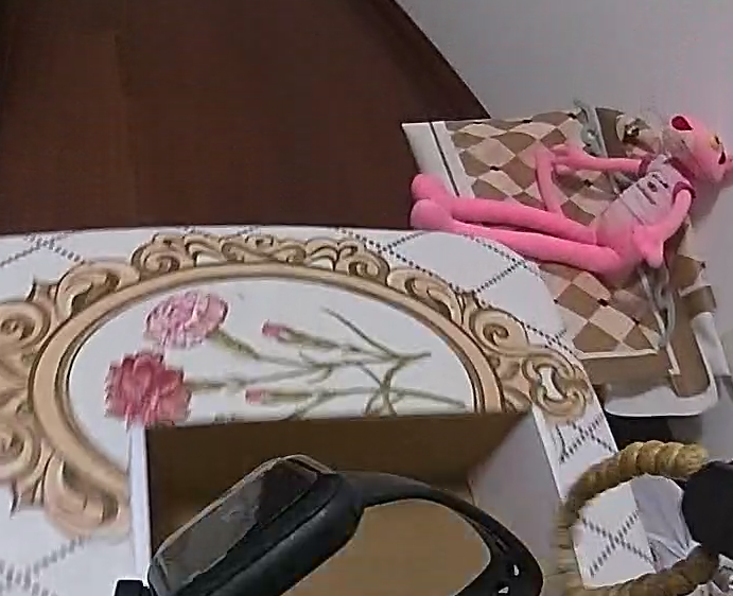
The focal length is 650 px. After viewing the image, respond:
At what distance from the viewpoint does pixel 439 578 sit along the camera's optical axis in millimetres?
293

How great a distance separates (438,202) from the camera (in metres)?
0.831

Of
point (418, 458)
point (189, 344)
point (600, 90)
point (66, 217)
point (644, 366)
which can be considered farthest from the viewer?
point (600, 90)

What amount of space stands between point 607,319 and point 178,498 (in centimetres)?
68.0

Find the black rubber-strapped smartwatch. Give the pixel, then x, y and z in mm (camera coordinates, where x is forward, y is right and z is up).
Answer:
[283, 547], at (100, -13, -41)

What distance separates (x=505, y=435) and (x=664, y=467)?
0.156 m

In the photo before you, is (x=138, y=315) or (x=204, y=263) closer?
(x=138, y=315)

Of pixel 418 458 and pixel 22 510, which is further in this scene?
pixel 418 458

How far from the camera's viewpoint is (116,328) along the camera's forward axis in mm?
333

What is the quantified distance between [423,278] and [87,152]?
871 millimetres

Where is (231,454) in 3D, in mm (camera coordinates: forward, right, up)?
(260, -55, -65)

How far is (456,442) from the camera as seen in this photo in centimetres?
29.9

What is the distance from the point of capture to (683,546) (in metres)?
0.705

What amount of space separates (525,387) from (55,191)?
88.5 centimetres

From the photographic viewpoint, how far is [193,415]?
12.33 inches

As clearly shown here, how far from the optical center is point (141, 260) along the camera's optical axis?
14.50 inches

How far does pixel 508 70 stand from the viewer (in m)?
1.280

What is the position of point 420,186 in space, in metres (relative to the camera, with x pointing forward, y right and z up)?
(0.844, 0.074, 0.145)
